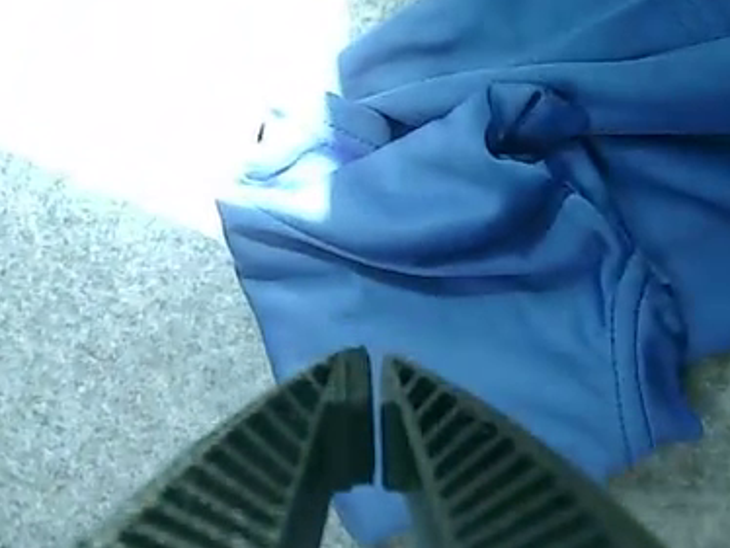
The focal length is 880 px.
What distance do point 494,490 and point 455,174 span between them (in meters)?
0.173

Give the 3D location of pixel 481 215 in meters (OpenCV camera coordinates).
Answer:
(0.035, -0.017, 0.260)

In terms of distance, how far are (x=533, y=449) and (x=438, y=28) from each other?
220 millimetres

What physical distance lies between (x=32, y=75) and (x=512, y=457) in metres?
0.302

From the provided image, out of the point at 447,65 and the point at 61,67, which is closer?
the point at 447,65

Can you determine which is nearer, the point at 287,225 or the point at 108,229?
the point at 287,225

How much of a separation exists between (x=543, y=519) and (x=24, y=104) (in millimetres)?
311

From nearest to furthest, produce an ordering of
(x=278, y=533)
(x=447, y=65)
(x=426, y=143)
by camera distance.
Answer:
(x=278, y=533) → (x=426, y=143) → (x=447, y=65)

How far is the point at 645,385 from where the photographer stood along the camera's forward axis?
0.263 meters

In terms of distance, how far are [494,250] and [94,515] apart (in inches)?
7.18

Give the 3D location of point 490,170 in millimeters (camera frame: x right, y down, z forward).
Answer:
(37, -31, 257)

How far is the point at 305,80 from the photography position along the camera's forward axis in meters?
0.319

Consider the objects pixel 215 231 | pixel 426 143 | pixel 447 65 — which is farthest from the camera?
pixel 215 231

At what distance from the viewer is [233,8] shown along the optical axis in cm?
32.8

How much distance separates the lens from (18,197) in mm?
350

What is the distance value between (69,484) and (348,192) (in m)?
0.160

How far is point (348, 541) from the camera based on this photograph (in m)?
0.311

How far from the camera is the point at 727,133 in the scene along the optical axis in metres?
0.262

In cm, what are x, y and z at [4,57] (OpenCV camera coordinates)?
(-14.1, -8.5, 35.3)

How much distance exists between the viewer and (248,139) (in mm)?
325

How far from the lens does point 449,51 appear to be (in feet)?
0.978

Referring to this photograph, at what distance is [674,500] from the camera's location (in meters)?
0.282

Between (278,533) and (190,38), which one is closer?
(278,533)
